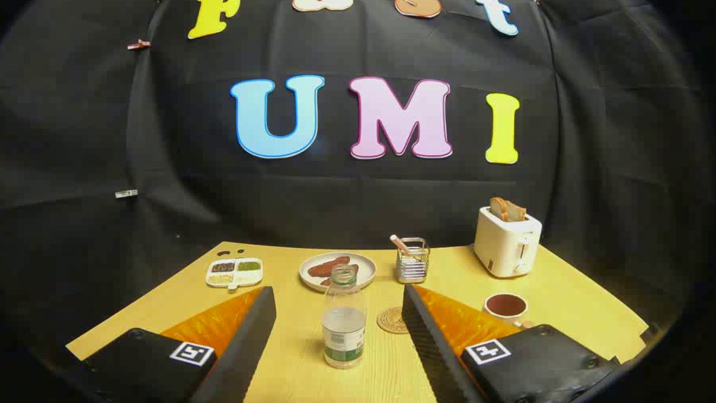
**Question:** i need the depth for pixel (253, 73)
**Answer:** About 0.73 meters

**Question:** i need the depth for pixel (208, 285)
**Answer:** About 0.55 meters

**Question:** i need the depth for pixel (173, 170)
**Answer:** About 0.78 meters

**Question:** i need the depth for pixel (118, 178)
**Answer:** About 0.66 meters

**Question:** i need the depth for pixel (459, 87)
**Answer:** About 0.80 meters

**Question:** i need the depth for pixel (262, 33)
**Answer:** About 0.70 meters

